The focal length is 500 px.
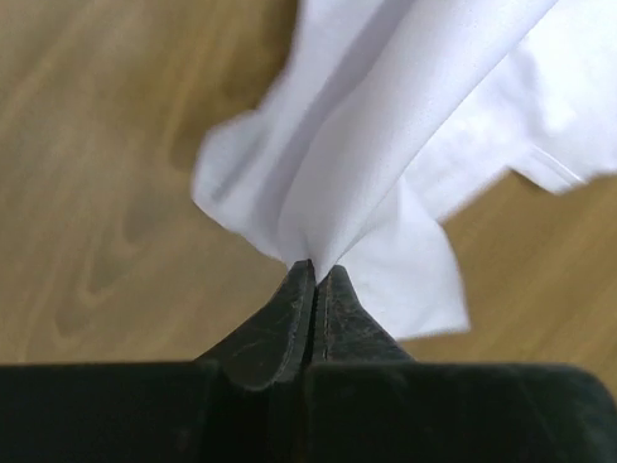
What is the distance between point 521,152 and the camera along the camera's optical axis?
0.21m

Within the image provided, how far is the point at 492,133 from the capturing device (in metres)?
0.20

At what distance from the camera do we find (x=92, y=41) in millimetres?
167

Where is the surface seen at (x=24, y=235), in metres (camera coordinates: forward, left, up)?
(0.190, 0.106, -0.001)

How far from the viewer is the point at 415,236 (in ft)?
0.72

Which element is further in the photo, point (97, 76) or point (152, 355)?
point (152, 355)

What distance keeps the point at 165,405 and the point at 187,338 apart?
7.88 inches

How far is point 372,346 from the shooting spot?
83 millimetres

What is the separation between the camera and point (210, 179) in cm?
19.3

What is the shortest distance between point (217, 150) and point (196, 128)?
0.01m

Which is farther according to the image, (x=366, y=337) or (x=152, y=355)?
(x=152, y=355)

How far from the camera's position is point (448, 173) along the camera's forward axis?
0.693 ft

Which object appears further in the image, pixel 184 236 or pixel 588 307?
pixel 588 307

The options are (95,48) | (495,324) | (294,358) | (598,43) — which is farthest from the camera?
(495,324)

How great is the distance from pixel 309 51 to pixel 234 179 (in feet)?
0.18

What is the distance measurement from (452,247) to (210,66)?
0.14m

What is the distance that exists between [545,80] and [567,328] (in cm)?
15.3

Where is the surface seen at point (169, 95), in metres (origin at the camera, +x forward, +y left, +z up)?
(0.179, 0.050, 0.049)

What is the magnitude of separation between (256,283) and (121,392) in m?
0.19

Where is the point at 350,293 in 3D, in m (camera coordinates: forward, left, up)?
(0.114, -0.010, -0.014)

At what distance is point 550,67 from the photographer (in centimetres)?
19.3

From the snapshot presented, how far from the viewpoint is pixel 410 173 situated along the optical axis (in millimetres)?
206

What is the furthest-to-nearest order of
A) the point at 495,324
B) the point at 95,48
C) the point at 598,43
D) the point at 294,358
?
the point at 495,324, the point at 598,43, the point at 95,48, the point at 294,358
